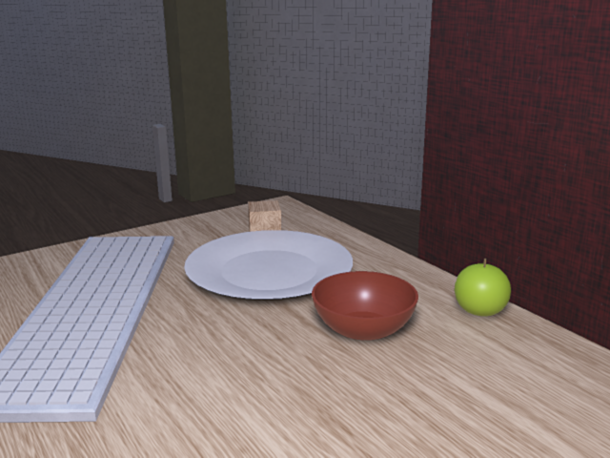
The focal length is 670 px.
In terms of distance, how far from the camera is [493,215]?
1.290m

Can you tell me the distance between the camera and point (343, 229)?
107.1 cm

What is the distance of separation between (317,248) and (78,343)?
0.378 metres

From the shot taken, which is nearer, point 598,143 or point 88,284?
point 88,284

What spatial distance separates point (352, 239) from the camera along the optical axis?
3.375ft

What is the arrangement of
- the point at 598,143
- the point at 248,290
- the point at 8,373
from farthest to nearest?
1. the point at 598,143
2. the point at 248,290
3. the point at 8,373

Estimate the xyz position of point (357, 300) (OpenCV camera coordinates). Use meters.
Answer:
(0.064, 0.086, 0.809)

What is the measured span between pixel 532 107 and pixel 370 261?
45.0 cm

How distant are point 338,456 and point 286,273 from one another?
0.366 m

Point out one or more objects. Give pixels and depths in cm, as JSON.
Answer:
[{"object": "bowl", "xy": [364, 302], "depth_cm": 80.8}, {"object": "cube", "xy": [264, 216], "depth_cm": 101.5}, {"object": "keyboard", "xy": [72, 337], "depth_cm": 72.6}, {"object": "plate", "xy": [266, 263], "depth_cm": 93.7}]

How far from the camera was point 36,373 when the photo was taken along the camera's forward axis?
660 millimetres

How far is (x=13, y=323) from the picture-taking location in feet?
2.590

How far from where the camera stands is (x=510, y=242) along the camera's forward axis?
126.9cm

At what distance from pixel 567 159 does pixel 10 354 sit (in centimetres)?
90.0

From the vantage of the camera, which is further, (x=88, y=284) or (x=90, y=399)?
(x=88, y=284)

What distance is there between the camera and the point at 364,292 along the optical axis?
812 mm

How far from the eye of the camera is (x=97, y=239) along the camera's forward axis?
992 millimetres

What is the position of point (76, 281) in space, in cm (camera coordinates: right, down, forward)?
(-29.5, 6.8, 85.7)
